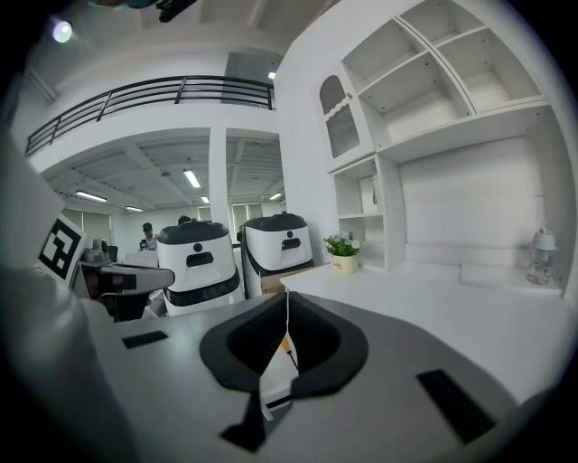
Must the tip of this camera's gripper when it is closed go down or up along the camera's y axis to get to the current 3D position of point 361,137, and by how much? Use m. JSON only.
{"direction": "up", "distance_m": 0.447}

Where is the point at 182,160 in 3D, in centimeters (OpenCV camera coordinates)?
(-230.3, -148.3, 232.9)

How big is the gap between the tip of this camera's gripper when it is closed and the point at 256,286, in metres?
1.017

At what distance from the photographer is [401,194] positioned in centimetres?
55.3

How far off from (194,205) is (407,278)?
5466mm

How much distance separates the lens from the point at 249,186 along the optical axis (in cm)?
422.5

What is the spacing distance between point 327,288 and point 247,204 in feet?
13.554

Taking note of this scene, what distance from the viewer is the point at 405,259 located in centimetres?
56.9

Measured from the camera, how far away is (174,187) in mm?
3315

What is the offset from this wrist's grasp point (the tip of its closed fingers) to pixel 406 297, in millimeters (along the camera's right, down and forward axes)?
(359, 151, 203)

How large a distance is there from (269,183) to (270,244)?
4014 mm

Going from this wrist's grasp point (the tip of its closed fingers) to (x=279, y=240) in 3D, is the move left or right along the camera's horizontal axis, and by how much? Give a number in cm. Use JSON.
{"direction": "left", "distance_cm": 6.5}

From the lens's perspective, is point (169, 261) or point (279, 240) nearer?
point (169, 261)

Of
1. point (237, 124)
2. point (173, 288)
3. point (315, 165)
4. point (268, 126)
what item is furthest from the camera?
point (268, 126)

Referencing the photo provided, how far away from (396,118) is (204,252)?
1.346 m

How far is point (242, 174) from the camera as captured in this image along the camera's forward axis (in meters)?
3.822

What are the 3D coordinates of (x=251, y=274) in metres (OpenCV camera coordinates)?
(-0.305, 0.366, 1.050)

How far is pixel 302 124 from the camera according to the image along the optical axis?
123.9 centimetres

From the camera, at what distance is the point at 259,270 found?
0.976m

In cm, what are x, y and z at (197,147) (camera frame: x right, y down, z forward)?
(-173.1, -152.8, 206.0)

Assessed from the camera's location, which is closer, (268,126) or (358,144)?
(358,144)

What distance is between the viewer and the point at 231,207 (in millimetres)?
3956

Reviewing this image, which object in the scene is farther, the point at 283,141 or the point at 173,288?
the point at 283,141

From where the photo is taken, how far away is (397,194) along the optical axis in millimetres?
532

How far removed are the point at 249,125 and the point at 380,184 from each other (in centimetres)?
194.5

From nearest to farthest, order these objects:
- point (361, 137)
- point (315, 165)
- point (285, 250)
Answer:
point (361, 137), point (285, 250), point (315, 165)

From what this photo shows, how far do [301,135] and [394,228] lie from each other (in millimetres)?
1315
